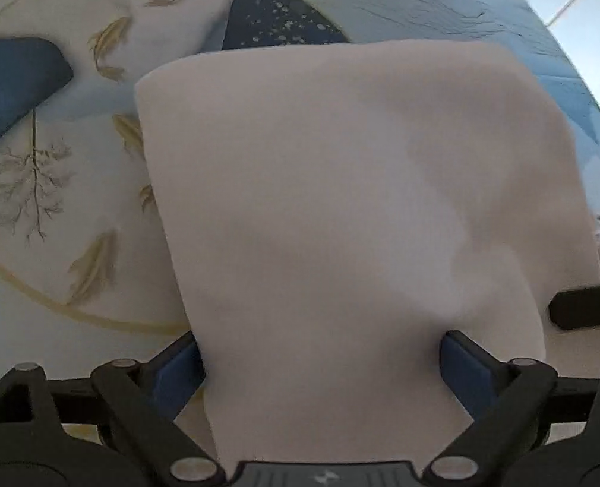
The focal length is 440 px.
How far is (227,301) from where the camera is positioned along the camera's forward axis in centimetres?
12.4

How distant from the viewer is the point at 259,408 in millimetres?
124

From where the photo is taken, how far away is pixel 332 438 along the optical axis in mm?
127

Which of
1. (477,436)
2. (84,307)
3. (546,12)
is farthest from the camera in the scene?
(546,12)

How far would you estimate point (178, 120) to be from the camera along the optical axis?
0.131m

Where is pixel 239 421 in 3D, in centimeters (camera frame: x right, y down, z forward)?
(-1.8, 5.3, 12.5)

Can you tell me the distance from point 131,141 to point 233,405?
0.123m

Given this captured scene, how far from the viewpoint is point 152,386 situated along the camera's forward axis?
91 millimetres

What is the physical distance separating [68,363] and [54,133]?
9.9 centimetres

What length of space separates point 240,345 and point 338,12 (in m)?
0.245

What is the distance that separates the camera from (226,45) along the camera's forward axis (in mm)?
230

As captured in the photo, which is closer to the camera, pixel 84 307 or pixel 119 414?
pixel 119 414

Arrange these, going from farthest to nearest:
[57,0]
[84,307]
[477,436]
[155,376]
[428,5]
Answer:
[428,5] > [57,0] > [84,307] > [155,376] > [477,436]

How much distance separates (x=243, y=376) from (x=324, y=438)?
0.032 metres

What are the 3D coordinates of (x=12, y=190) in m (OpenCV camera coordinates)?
(-0.119, -0.021, 0.156)

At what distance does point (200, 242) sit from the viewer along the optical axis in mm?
126

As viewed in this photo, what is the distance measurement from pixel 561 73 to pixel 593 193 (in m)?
0.149

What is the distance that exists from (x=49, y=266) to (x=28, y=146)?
0.188 feet

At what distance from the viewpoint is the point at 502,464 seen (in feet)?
0.199

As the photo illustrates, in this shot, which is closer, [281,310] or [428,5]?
[281,310]

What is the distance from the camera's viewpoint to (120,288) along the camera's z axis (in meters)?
0.161

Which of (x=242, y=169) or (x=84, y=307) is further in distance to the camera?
(x=84, y=307)

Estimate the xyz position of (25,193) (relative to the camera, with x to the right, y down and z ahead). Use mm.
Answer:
(-113, -20, 158)
